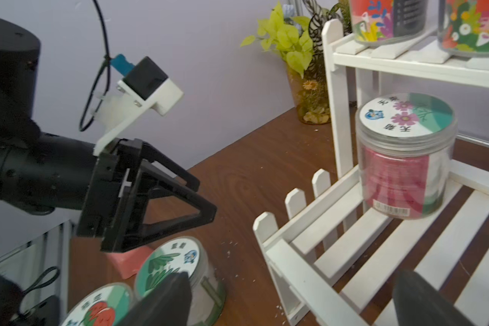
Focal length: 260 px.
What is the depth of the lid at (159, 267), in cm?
32.9
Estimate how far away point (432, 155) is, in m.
0.21
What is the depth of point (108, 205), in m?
0.21
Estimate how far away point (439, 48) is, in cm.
16.5
